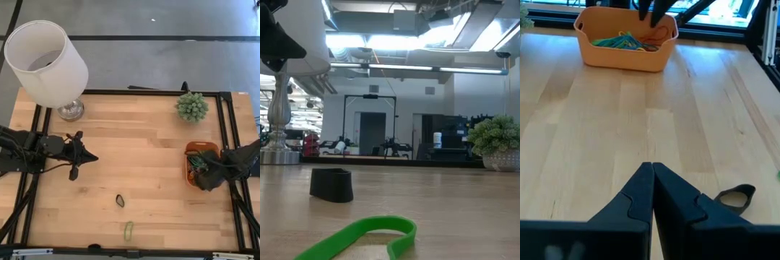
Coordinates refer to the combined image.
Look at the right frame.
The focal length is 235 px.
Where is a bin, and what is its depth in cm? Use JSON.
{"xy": [622, 50], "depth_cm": 45.3}
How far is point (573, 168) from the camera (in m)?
0.313
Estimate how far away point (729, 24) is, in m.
0.670
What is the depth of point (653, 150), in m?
0.344
